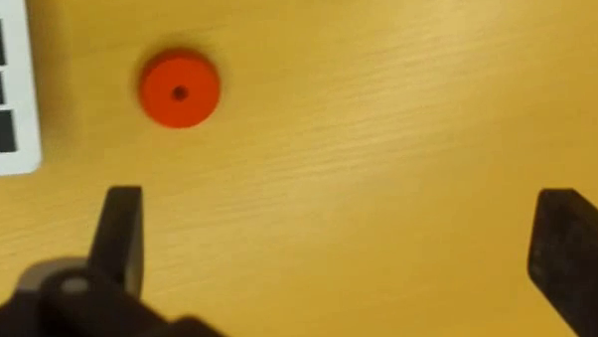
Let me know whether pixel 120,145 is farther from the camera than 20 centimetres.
yes
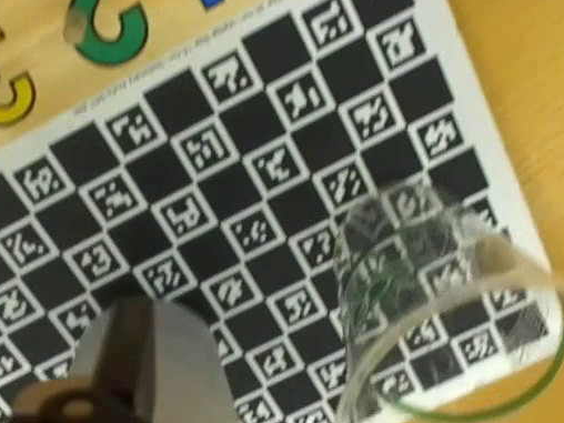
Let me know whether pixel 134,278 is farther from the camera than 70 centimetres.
no
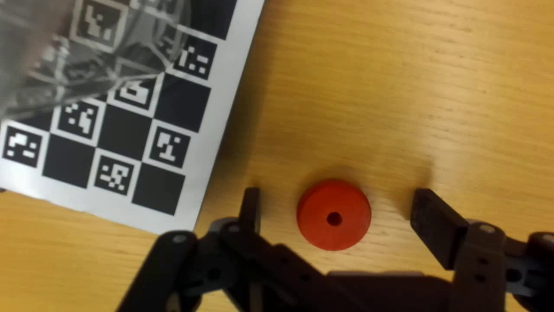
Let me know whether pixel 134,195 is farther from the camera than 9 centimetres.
yes
